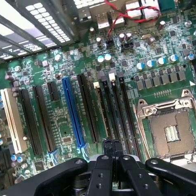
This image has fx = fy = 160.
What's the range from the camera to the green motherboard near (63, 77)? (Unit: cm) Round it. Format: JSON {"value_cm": 21}
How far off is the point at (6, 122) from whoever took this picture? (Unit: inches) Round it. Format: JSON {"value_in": 9}
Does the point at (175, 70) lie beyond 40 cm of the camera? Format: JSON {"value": false}
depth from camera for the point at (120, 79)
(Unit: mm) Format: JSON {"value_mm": 193}
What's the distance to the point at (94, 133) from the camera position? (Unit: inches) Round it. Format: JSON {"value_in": 8}
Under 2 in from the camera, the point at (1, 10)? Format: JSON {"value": false}
